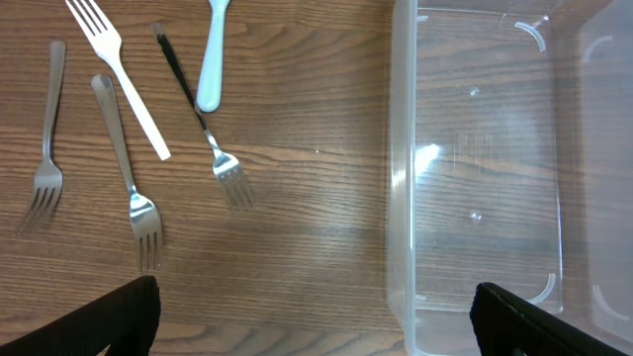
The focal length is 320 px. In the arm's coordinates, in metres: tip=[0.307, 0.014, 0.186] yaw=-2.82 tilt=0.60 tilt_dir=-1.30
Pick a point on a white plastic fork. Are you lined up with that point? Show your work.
White plastic fork: pixel (100, 31)
Spot straight below the gripper: (309, 248)
Gap right in the image ≈ -0.203 m
Gap up in the image ≈ 0.204 m
Image right, in the arm's axes = (cos(yaw), sin(yaw)) = (cos(-2.82), sin(-2.82)) = (-0.949, -0.316)
Image up, in the arm's axes = (-sin(yaw), cos(yaw)) = (0.316, -0.949)
Move = gap right × image right + gap up × image up = -0.203 × (-0.949, -0.316) + 0.204 × (0.316, -0.949) = (0.257, -0.129) m
Goal = tip + move = (0.307, 0.014) + (0.257, -0.129) = (0.564, -0.115) m
Length of the move = √(0.257² + (-0.129)²) = 0.288 m
Lined up (within 0.02 m)? 0.288 ≥ 0.02, so no
